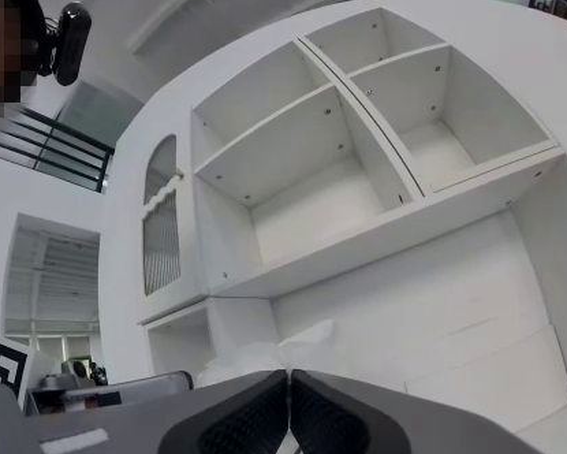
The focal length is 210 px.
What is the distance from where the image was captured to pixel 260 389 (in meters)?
0.072

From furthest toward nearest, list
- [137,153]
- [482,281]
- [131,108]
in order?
[131,108]
[137,153]
[482,281]

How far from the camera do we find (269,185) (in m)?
0.636

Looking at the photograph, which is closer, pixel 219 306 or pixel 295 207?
pixel 219 306

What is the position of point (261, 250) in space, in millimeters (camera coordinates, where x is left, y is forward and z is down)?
(69, 641, 74)

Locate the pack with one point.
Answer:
[260, 353]

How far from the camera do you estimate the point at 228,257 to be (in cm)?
48.8

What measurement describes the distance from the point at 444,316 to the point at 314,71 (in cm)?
70.7

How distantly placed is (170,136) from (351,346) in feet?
2.779

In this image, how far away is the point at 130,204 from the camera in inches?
50.05

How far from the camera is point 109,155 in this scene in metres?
2.166

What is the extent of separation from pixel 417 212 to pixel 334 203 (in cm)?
32.2

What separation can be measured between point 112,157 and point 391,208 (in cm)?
296.8

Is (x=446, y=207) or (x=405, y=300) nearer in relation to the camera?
(x=446, y=207)

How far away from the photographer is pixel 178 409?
0.051 meters

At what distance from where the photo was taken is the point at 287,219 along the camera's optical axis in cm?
63.3

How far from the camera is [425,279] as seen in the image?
40.7 centimetres

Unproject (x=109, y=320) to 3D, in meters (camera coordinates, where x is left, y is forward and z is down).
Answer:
(1.228, 1.107, 0.601)
